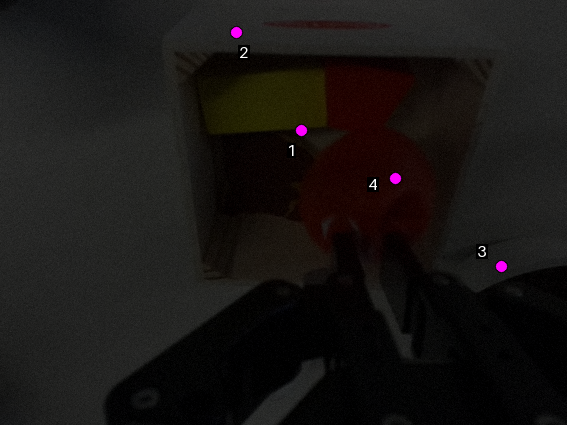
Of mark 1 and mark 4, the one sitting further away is mark 1.
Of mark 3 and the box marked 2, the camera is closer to the box marked 2.
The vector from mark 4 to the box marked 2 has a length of 83 mm.
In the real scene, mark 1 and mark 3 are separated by 136 mm, point to point.
